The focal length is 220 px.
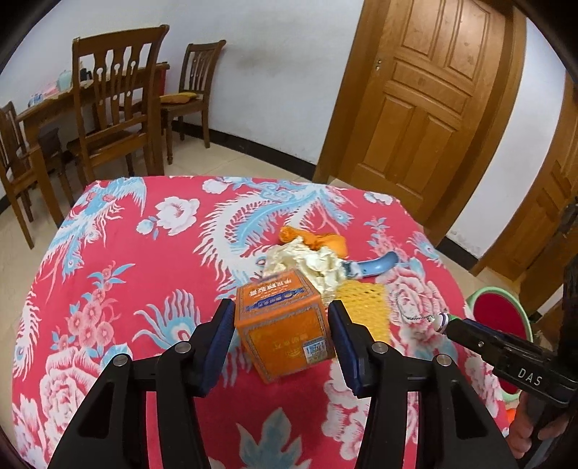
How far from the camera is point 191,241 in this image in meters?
0.226

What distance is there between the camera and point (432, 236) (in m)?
1.248

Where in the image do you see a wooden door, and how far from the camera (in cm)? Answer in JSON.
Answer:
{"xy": [423, 104], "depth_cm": 97.8}

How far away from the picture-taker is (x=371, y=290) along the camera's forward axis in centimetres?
20.9

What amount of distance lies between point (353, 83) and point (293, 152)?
646 millimetres

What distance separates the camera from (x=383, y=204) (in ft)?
1.224

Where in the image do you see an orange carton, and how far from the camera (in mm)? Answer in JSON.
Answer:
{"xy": [284, 325], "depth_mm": 104}

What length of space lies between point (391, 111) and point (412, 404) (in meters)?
1.528

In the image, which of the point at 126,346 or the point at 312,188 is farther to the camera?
the point at 312,188

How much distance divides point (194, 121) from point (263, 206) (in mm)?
1865

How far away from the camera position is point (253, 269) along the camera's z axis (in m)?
0.218

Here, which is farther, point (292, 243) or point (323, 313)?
point (292, 243)

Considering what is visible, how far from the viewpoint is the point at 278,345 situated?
0.104 meters

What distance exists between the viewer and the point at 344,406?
5.46 inches

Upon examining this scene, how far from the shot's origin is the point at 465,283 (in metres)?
1.105

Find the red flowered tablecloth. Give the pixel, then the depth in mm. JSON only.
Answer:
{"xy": [145, 289], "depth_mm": 174}

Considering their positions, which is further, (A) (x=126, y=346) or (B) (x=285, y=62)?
(B) (x=285, y=62)

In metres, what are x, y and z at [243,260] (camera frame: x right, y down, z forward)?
(-0.041, 0.013, 0.223)

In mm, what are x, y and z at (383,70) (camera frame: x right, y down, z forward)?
(625, -1120, 974)

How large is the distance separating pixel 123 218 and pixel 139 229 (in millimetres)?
36
